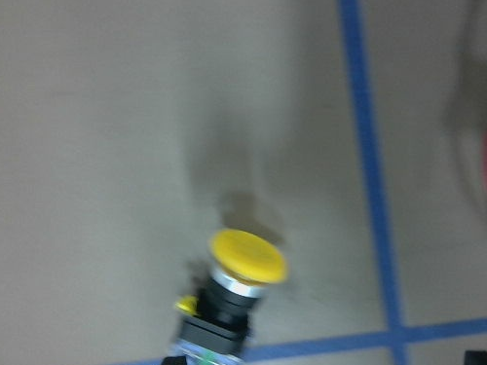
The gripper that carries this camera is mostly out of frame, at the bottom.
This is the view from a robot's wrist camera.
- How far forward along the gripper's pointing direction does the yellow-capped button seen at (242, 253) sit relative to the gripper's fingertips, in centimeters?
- 7.7 cm
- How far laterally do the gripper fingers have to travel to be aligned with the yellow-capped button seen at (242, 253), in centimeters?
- left 3.6 cm
